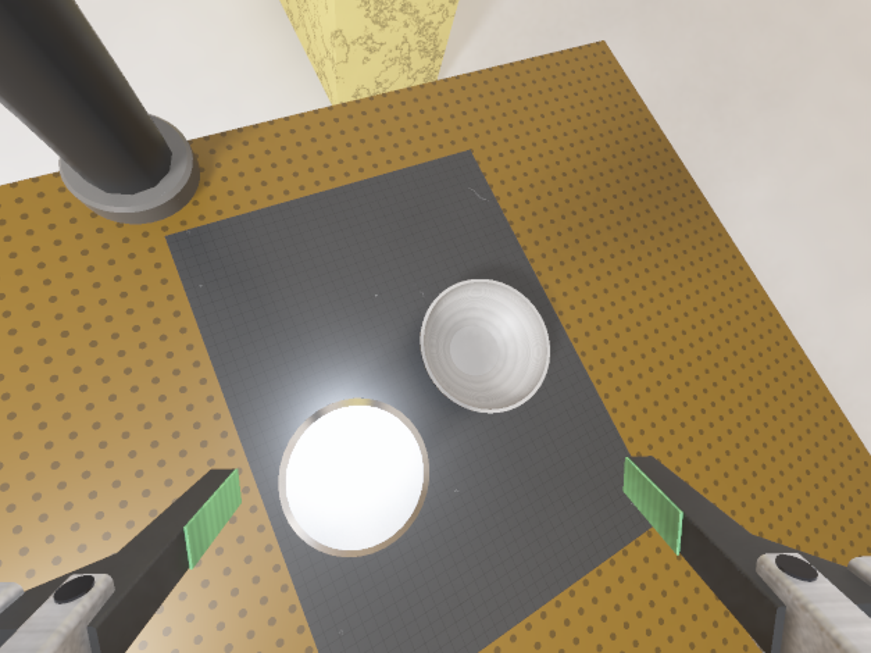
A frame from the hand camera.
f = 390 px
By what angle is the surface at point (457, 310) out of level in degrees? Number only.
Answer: 38
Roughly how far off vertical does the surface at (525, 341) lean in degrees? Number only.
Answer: 45
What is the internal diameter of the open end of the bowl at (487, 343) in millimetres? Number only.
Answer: 101
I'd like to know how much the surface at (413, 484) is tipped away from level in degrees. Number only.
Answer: 0
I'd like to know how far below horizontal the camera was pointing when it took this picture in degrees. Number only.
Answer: 71
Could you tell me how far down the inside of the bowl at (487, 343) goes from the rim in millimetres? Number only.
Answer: 31
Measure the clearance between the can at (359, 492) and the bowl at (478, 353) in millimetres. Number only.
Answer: 40
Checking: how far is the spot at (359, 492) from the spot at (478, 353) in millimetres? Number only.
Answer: 173
